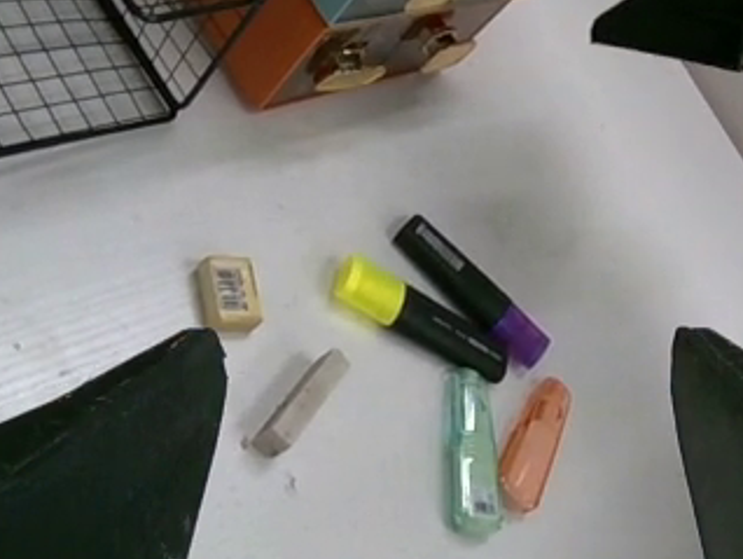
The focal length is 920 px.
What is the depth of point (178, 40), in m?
0.471
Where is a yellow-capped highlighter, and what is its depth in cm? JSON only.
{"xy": [417, 321], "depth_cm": 46.4}
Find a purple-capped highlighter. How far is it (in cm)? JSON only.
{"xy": [470, 288], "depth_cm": 50.0}
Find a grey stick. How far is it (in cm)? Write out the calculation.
Location: (300, 401)
Endpoints: (260, 454), (341, 354)
Size in the image = √((341 - 260)² + (454 - 354)²) = 129 px
Real size ≈ 5.7 cm
Distance from the camera = focal length × real size / size in the image = 920 × 5.7 / 129 = 40.7 cm
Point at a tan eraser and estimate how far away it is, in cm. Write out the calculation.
Location: (227, 291)
Endpoints: (222, 256), (236, 334)
Size in the image = √((236 - 222)² + (334 - 256)²) = 79 px
Real size ≈ 3.6 cm
Distance from the camera = focal length × real size / size in the image = 920 × 3.6 / 79 = 41.9 cm
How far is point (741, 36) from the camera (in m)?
0.439
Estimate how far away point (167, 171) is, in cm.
42.9
